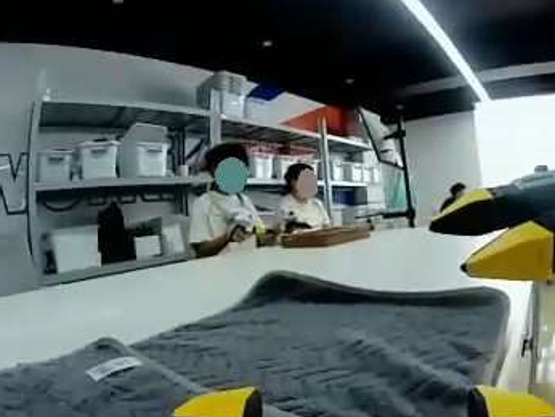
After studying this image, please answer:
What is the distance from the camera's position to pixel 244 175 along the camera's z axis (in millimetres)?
1917

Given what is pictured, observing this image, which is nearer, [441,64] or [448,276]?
[448,276]

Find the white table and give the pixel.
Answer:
(16, 323)

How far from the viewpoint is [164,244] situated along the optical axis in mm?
2689

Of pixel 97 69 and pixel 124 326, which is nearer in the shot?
pixel 124 326

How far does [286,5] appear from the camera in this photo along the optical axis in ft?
9.003

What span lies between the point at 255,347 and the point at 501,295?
0.254m

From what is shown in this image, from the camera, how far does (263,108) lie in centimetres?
336.5

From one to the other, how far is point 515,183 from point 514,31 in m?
4.273

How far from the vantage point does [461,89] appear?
15.520 ft

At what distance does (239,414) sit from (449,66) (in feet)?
16.301

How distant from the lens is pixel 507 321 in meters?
0.235

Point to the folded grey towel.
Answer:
[321,356]

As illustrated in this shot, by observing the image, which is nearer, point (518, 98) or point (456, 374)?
point (456, 374)

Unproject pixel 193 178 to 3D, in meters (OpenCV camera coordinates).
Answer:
(-0.680, -0.241, 2.654)

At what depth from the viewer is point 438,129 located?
528.9 cm

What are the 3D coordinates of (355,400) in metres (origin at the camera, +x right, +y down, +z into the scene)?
(0.042, 0.114, 0.174)

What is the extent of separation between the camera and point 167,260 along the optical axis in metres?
2.406

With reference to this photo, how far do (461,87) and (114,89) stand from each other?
15.937ft
